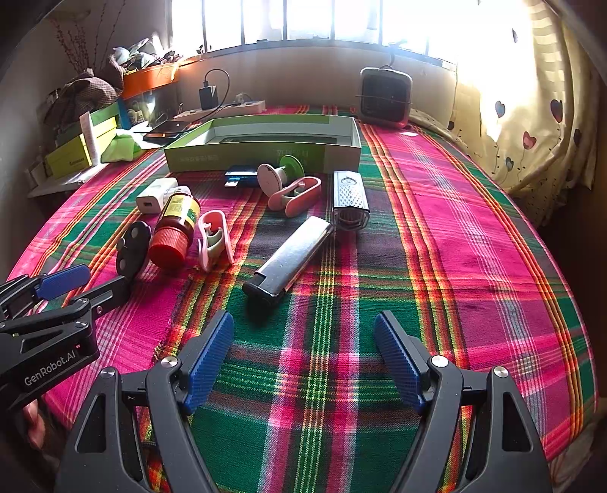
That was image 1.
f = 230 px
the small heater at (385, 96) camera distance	38 cm.
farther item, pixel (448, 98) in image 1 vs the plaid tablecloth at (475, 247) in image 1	Pixel (448, 98) in image 1.
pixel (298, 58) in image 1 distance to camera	50 cm.
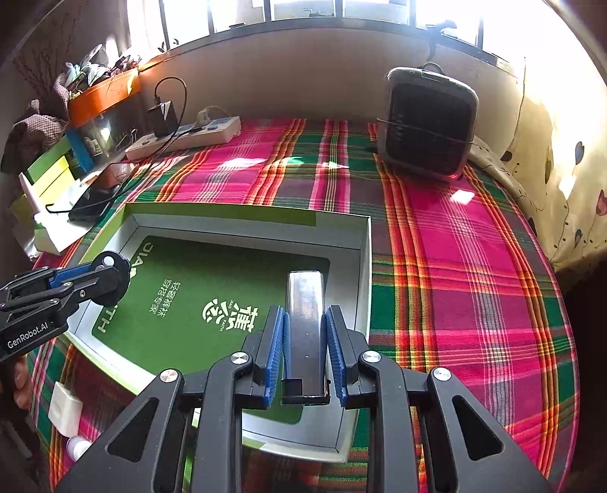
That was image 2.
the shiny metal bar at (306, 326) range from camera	12 cm.
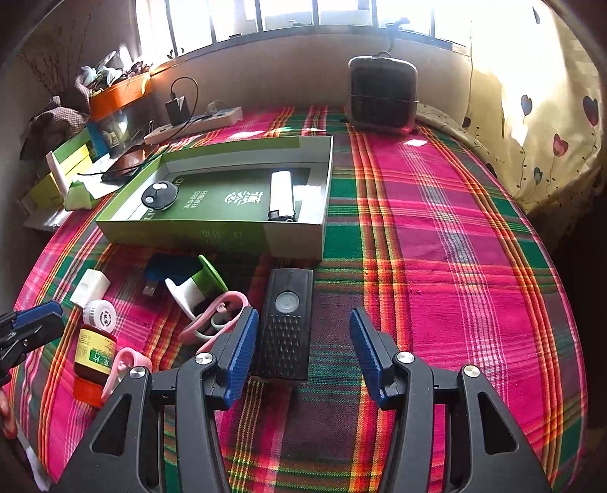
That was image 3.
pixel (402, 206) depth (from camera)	20 cm.
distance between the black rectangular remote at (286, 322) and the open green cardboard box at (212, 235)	9 cm.
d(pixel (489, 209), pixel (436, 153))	13 cm.
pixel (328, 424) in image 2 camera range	10 cm.
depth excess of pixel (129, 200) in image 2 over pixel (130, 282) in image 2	8 cm.
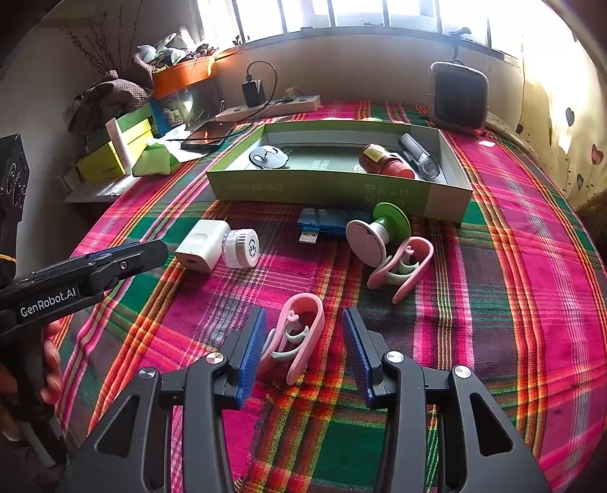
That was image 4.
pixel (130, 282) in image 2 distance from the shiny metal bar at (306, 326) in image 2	16 cm.
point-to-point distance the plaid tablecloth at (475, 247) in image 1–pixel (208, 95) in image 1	66 cm.
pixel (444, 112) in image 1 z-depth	49 cm.
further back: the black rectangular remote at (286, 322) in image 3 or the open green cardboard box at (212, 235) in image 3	The open green cardboard box.
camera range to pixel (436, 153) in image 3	28 cm.
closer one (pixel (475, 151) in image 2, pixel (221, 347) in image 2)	Pixel (221, 347) in image 2.
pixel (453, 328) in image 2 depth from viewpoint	13 cm.
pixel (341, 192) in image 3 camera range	22 cm.
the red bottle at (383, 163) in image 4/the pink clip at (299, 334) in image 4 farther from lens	The red bottle.
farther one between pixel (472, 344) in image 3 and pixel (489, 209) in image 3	Pixel (489, 209) in image 3.
